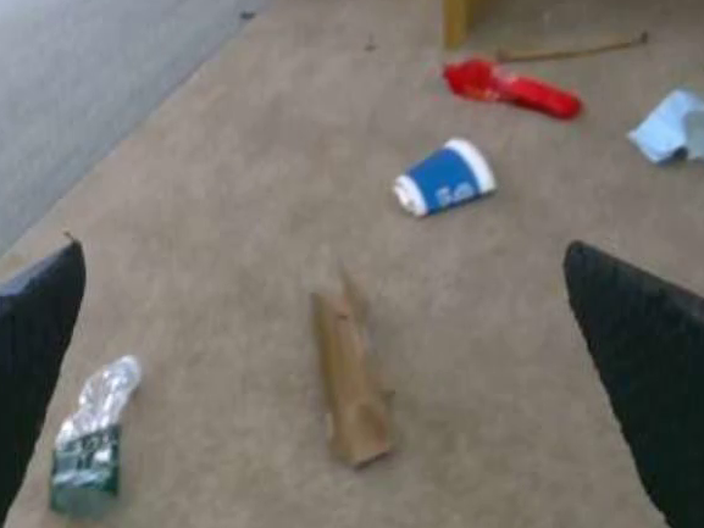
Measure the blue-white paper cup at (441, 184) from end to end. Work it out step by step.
Actual size ≈ 12.3 cm
Opposite edges: (405, 209), (483, 157)
Size in the image = sqrt((483 - 405)^2 + (209 - 157)^2) = 94 px
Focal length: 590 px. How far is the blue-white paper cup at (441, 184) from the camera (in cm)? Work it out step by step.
Distance from the camera = focal length * actual size / size in the image = 590 * 12.3 / 94 = 77.2 cm
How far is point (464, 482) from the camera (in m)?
0.524
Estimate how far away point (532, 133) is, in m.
0.892
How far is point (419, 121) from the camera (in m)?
0.987
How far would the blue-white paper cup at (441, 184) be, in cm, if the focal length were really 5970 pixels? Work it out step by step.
Distance from the camera = focal length * actual size / size in the image = 5970 * 12.3 / 94 = 781.2 cm
